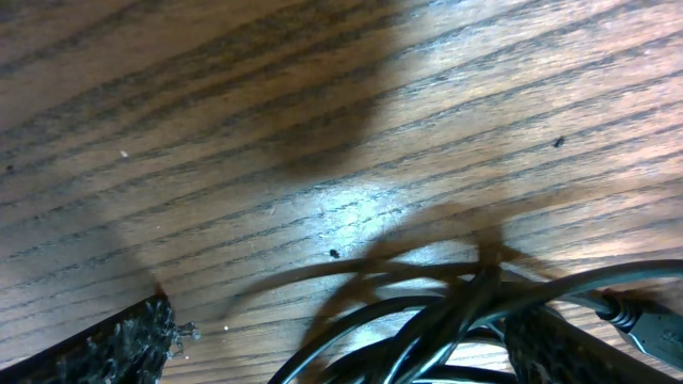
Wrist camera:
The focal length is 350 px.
Input: How far sideways, vertically and forward or back is the plug near <648, 324> from the tool tip? No need to be exact. Spell it out.
Output: right four inches / down zero inches / forward zero inches
